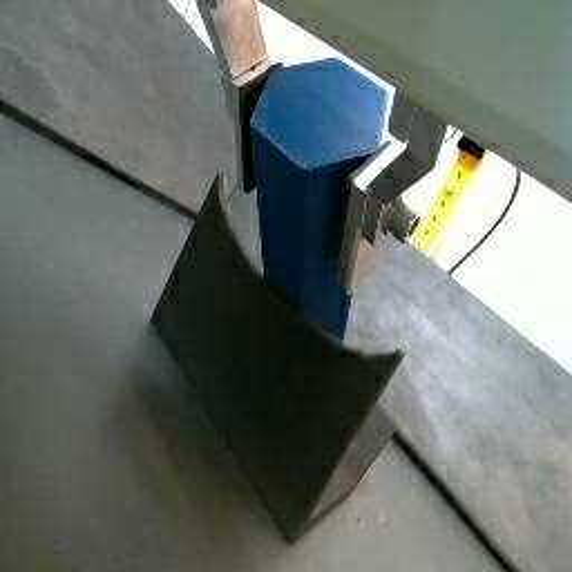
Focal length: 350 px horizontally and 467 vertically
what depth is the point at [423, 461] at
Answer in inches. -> Around 12.8 inches
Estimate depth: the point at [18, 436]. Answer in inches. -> Around 4.0 inches
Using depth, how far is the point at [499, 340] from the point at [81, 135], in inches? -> Around 18.8 inches
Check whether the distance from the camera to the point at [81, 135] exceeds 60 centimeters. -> No
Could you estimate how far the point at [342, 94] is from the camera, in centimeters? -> Around 12.9 centimeters
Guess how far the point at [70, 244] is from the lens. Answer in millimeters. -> Around 204 millimeters
